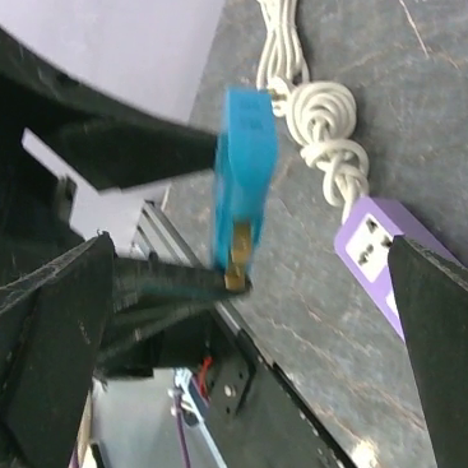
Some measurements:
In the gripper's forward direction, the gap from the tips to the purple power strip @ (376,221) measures 11.0 centimeters.
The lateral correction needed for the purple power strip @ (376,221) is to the right.
